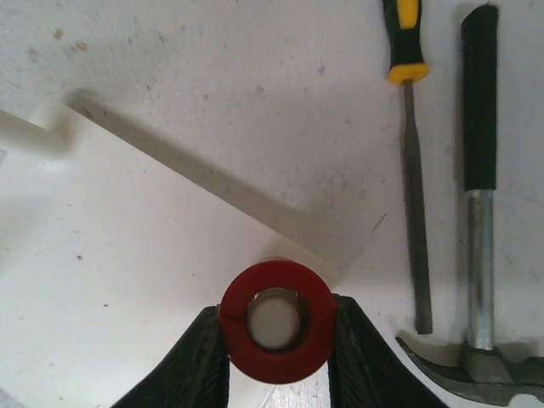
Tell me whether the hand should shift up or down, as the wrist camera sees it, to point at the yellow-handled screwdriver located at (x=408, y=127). up
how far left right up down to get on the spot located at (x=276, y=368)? right 0.1 centimetres, down 0.3 centimetres
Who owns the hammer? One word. Unknown
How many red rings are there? There is one red ring.
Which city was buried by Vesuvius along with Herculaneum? Pompeii was buried by the eruption of Vesuvius in AD 79.
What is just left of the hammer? A thin tool with a black and yellow handle
